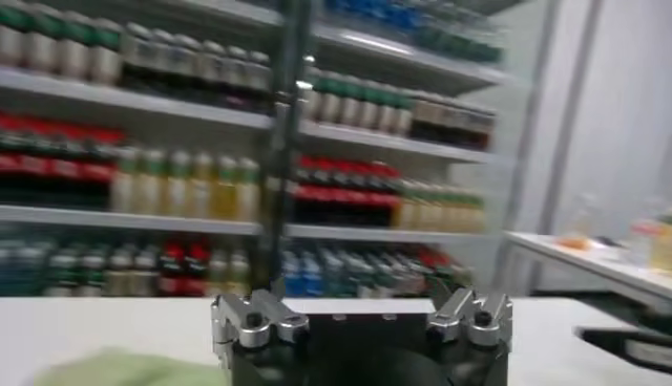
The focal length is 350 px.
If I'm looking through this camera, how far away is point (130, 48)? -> About 101.2 cm.
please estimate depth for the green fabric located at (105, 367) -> 30.3 cm, roughly.
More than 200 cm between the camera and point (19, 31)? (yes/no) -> No.
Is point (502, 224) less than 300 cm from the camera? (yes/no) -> Yes.
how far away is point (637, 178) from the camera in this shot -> Approximately 264.9 cm.
